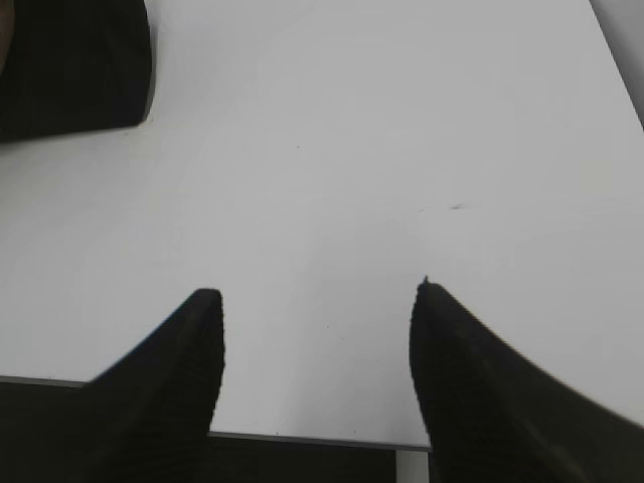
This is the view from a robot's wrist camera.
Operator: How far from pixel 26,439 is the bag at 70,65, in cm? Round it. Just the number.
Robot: 38
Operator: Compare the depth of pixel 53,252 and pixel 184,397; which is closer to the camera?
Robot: pixel 184,397
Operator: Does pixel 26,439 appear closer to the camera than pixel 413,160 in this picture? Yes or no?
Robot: Yes.
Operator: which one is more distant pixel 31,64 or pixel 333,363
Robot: pixel 31,64
